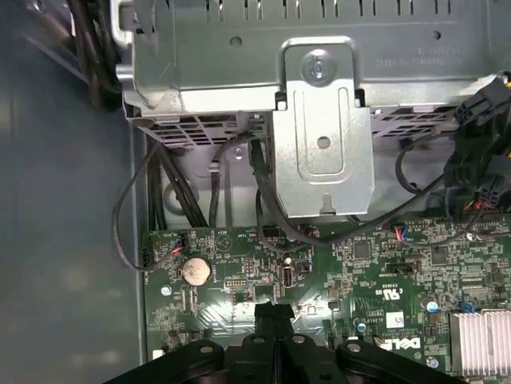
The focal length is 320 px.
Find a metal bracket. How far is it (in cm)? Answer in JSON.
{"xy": [322, 128], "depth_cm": 15.6}
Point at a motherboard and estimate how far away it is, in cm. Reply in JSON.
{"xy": [435, 306], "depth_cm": 23.3}
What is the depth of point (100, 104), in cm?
17.0
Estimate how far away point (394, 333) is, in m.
0.237
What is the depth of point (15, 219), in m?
0.112
